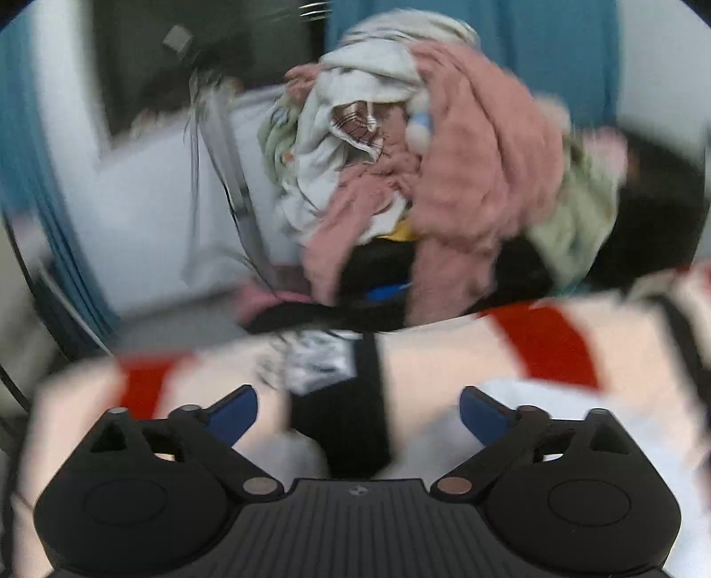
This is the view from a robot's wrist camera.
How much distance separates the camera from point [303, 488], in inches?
Relative to the camera, point [303, 488] sits at a depth of 2.4in.

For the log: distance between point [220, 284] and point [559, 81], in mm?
Straight-line distance, point [220, 284] to point [559, 81]: 1797mm.

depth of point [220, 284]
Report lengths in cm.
Relative to the camera, point [220, 284] sits at a depth of 141.1cm.

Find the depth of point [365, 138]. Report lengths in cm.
The camera sees point [365, 138] at a depth of 69.1cm.

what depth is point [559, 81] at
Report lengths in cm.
Point [559, 81] sits 99.5cm from the camera.

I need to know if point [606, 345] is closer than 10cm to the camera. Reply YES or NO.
NO

